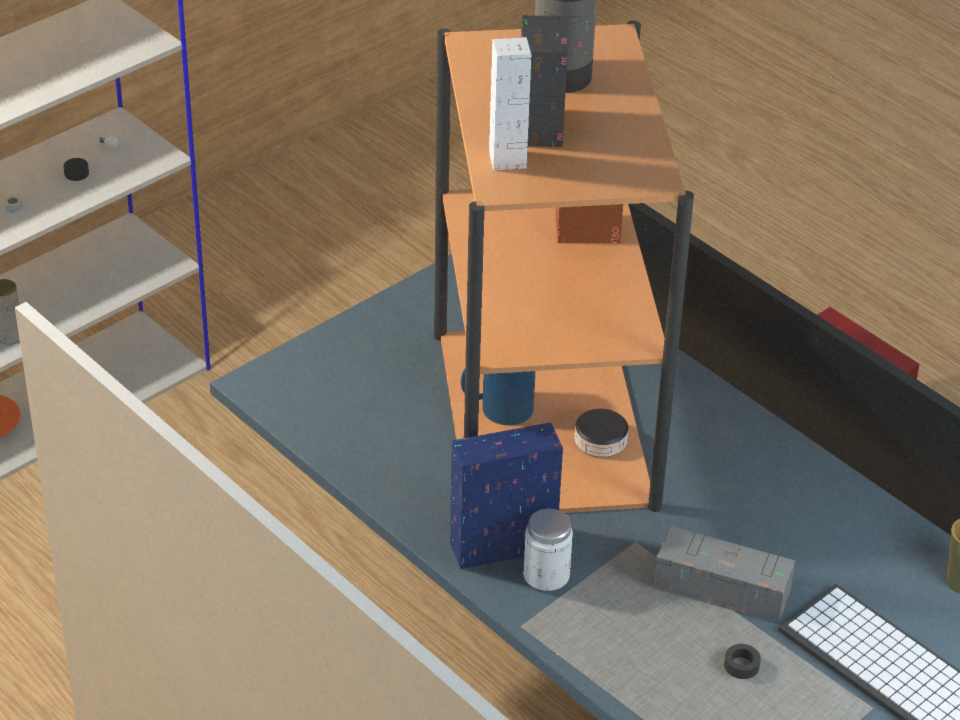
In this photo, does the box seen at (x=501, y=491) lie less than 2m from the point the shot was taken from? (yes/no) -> no
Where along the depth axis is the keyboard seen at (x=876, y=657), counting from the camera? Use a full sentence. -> The photo places the keyboard seen at (x=876, y=657) at a depth of 3.25m.
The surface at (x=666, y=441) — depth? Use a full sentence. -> The camera is separated from the surface at (x=666, y=441) by 3.40m.
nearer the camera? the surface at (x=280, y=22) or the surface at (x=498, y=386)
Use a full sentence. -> Of the surface at (x=280, y=22) and the surface at (x=498, y=386), the shallower in depth is the surface at (x=498, y=386).
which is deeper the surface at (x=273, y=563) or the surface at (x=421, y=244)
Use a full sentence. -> As for the surface at (x=273, y=563) and the surface at (x=421, y=244), the farther away is the surface at (x=421, y=244).
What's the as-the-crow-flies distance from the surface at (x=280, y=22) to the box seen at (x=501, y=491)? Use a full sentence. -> The surface at (x=280, y=22) and the box seen at (x=501, y=491) sit about 2.31m from each other.
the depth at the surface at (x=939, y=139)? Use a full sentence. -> The depth at the surface at (x=939, y=139) is 5.66m.
